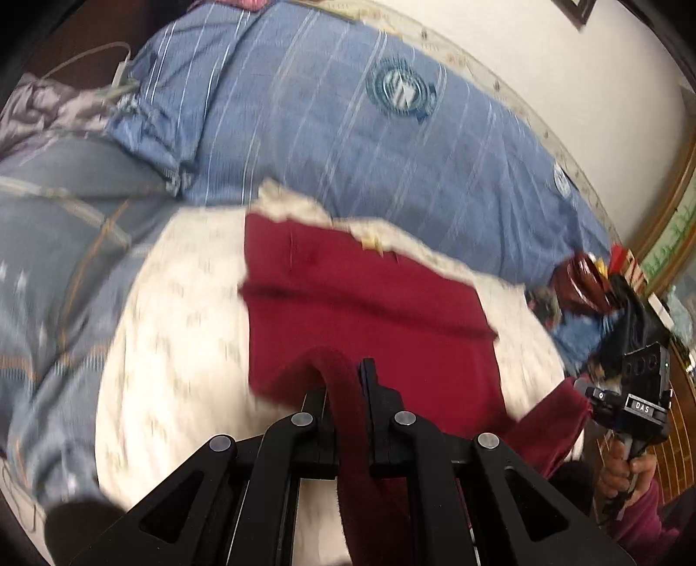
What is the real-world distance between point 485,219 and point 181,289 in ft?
2.222

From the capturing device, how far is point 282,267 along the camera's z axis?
0.364 m

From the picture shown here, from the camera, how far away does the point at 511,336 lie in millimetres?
522

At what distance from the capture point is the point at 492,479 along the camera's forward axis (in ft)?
0.175

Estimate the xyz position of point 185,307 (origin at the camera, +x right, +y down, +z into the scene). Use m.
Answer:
(-0.196, 0.012, 0.276)

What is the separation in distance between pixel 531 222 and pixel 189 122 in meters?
0.919

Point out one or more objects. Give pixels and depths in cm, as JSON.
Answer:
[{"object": "cream leaf-print pillow", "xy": [183, 340], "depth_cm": 24.7}, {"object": "dark red knit garment", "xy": [370, 314], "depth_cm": 38.5}]

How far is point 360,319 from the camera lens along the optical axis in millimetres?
369

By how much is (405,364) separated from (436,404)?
7.0cm

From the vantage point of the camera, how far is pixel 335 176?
49.8cm

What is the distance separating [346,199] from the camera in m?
0.525

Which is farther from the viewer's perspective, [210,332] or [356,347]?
[356,347]

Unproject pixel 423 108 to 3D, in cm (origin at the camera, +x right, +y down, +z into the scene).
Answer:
(15.9, -41.4, 46.7)

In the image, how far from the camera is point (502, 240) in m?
0.652

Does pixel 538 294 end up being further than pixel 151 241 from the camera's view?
Yes

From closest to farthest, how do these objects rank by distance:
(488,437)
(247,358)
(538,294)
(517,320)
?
(488,437)
(247,358)
(517,320)
(538,294)

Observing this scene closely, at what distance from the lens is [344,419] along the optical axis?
83 mm

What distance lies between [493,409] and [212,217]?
22.84 inches
